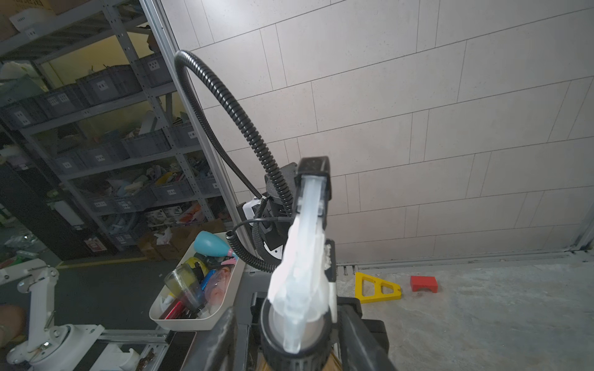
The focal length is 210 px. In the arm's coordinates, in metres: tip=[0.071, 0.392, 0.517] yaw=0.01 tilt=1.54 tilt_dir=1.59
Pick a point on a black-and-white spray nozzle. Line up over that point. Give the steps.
Black-and-white spray nozzle: pixel (302, 257)
Spot straight below the gripper: (289, 315)
Error right in the image ≈ 0.012 m
Error up in the image ≈ -0.001 m
Image right, in the arm's axes = (cos(yaw), sin(yaw)) = (cos(0.01), sin(0.01)) = (1.000, 0.010)
Image up, in the arm's axes = (-sin(yaw), cos(yaw)) = (-0.010, 1.000)
Move = error right × image right + error up × image up = 0.012 × (1.000, 0.010) + (-0.001) × (-0.010, 1.000) = (0.012, -0.001) m
New position = tip + move = (0.071, 0.392) + (0.012, -0.001) = (0.083, 0.391) m
Length of the move = √(0.012² + (-0.001)²) = 0.012 m
Lined up to begin with (within 0.02 m)? 0.012 < 0.02, so yes
